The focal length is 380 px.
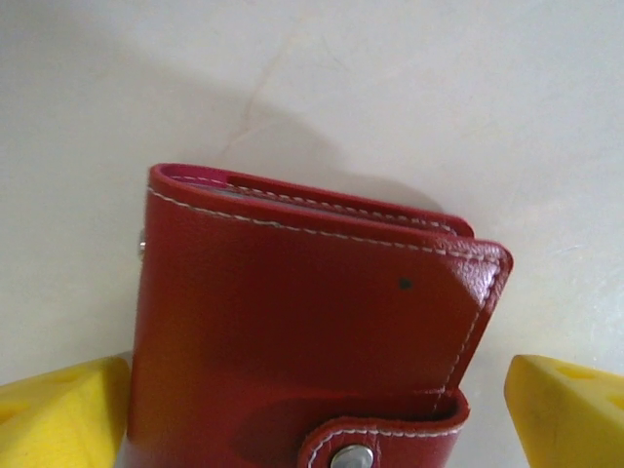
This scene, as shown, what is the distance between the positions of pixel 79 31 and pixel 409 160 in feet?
0.239

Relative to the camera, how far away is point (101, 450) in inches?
3.22

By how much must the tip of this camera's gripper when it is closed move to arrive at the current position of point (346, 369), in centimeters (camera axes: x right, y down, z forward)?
(0.5, -0.9, -2.1)

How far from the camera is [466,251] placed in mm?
69

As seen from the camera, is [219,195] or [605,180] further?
[605,180]

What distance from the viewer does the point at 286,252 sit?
2.52 inches

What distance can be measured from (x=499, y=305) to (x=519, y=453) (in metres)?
0.057

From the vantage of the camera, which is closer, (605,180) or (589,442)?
(589,442)

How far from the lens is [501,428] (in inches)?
4.57

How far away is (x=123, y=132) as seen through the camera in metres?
0.082

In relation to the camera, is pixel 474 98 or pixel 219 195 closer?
pixel 219 195

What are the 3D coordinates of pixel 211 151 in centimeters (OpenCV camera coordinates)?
(-2.2, -1.8, 8.4)

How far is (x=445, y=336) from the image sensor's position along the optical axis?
74 millimetres

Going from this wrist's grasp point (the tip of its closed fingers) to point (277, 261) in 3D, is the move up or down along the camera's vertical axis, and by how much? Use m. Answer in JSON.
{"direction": "up", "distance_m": 0.030}

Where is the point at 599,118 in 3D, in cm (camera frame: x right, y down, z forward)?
(6.4, -2.6, 8.5)

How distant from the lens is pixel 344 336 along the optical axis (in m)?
0.070

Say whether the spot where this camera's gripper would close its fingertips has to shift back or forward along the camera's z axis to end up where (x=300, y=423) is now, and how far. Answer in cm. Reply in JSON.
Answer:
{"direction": "back", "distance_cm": 1.8}

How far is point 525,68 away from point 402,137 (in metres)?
0.029

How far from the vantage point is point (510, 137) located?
0.282 ft

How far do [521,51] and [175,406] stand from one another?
10.1 centimetres

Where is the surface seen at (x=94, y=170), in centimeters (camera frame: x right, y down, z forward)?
(-4.8, -1.4, 8.4)

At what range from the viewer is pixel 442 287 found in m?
0.070

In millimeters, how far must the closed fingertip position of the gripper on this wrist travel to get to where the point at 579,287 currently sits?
72
